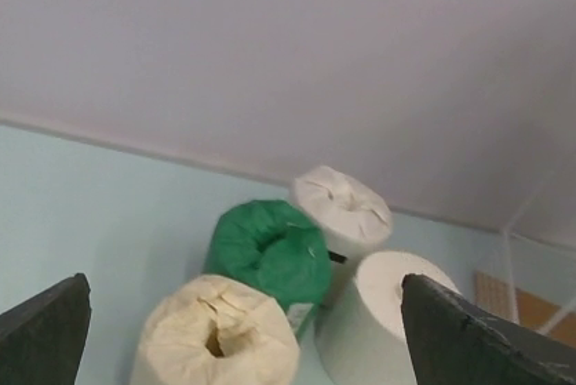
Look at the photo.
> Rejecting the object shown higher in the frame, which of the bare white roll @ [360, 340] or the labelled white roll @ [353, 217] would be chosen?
the bare white roll
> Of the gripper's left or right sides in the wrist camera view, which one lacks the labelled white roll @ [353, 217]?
left
